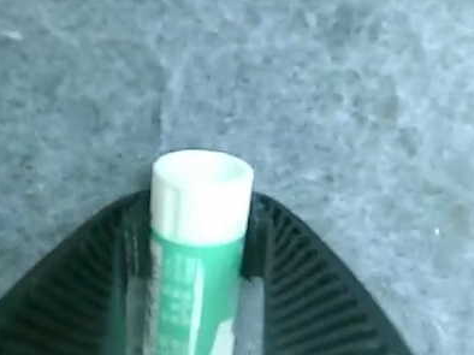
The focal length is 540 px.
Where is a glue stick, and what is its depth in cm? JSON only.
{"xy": [182, 339], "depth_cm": 11.1}
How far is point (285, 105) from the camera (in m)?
0.112
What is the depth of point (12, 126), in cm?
11.4
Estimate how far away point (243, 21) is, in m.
0.108
